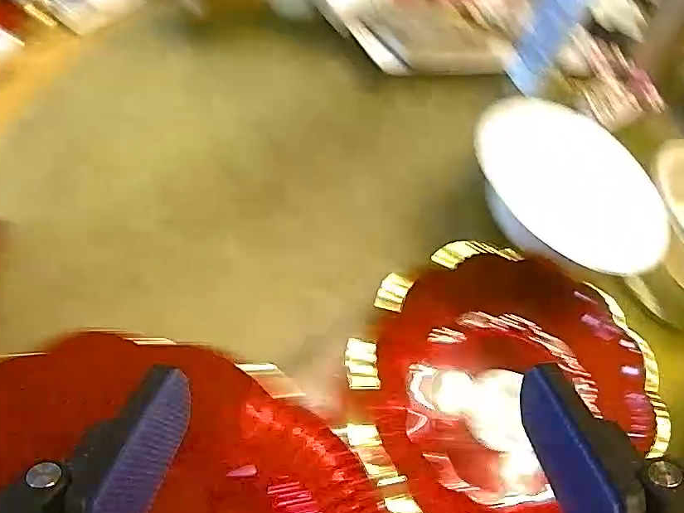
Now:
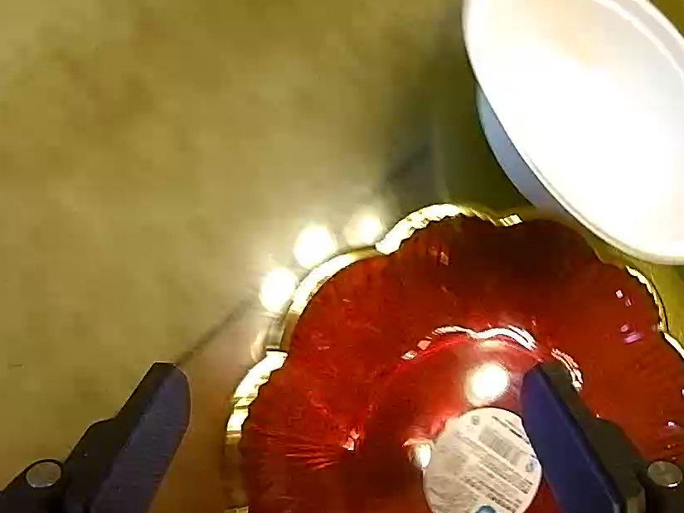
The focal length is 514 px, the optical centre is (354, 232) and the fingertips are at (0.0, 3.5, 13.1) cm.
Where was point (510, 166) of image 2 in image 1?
[509, 229]
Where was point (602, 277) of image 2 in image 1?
[587, 306]
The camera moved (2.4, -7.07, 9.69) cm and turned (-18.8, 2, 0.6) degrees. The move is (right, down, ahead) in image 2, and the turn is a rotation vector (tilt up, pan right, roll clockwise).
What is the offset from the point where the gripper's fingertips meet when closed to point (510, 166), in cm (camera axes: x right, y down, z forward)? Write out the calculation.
Same point in image 1: (509, 229)
Lens distortion: small
Without the rotation = (509, 229) rotated by (18.8, -2, -0.6) degrees = (497, 53)
Disparity in y = 53 − 166 = -113 px
Pixels from centre = 53 − 232 = -179 px
Depth = (focal length × move down − pixels from centre × move ahead) / disparity = (514 × (-7.07) − (-179) × 9.69) / (-113) = (-3633.98 − (-1734.51)) / (-113) = -1899.47 / (-113) = 16.8 cm
Right of the camera ≈ 5.3 cm
Down from the camera ≈ -2.2 cm
Offset = (right, down, depth) − fingertips = (5.3, -2.2, 16.8) − (0.0, 3.5, 13.1) = (5.3, -5.7, 3.7) cm
Between the fingers? no
